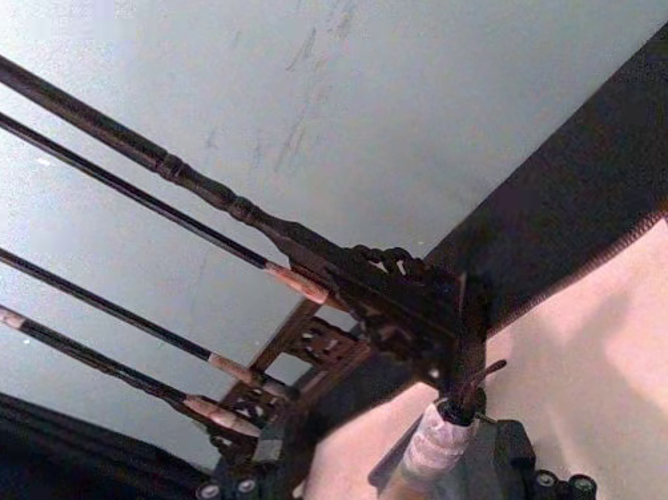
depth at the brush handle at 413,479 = 15.1 cm
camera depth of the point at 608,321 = 21.9 cm
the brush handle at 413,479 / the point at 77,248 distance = 58.2 cm
